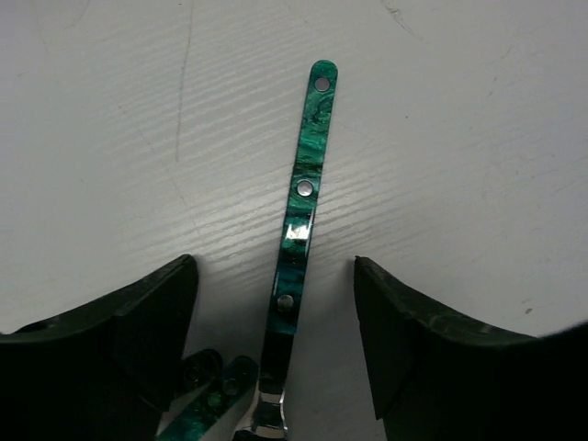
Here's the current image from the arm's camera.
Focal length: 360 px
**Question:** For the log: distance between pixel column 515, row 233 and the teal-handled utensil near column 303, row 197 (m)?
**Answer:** I'd say 0.09 m.

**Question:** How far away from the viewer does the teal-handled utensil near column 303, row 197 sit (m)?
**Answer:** Maybe 0.15 m.

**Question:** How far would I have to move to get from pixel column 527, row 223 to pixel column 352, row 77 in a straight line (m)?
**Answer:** ~0.10 m

